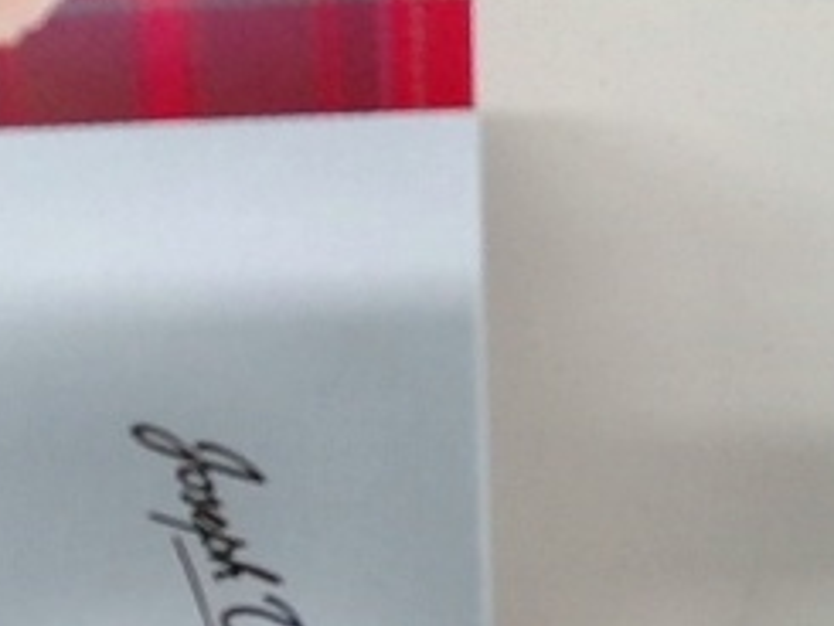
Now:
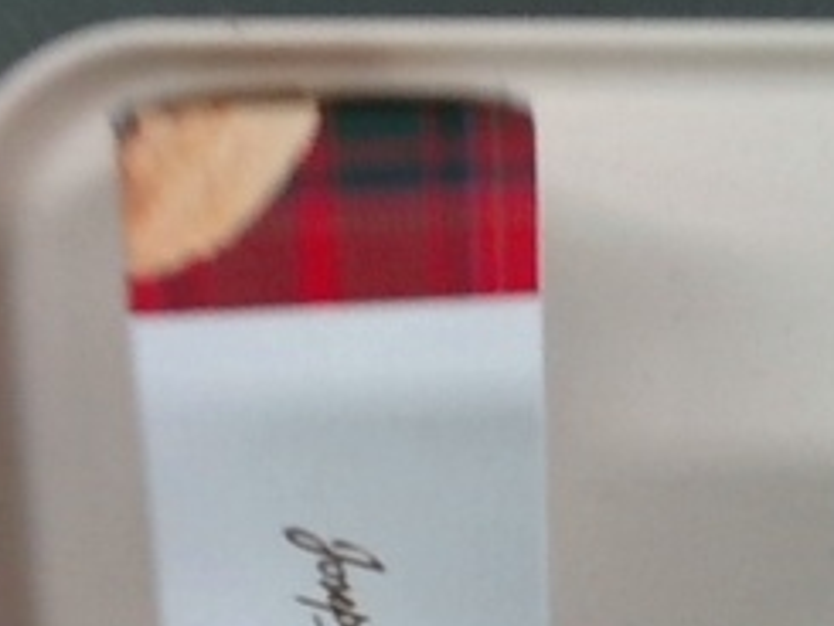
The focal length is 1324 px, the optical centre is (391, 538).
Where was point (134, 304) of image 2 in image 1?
moved
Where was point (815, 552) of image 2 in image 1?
[727, 303]
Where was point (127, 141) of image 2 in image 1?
moved
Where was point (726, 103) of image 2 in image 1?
out of view
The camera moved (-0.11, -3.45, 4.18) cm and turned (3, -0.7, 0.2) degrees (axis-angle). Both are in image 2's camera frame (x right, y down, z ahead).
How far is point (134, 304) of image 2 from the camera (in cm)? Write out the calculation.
Match in image 1: it moved, so can't triangulate
Depth by eye ≈ 15.7 cm
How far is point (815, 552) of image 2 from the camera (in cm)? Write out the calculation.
Match in image 1: (727, 303)
Lens distortion: small
Without the rotation = (727, 303) rotated by (-3, 0.7, -0.2) degrees = (741, 372)
Parallax in y = 372 - 552 = -180 px
Pixels from centre = 372 - 538 = -166 px
Depth = (focal length · move down - pixels from centre · move ahead) / parallax = (1324 · (-3.45) - (-166) · 4.18) / (-180) = (-4567.8 - (-693.88)) / (-180) = -3873.92 / (-180) = 21.5 cm
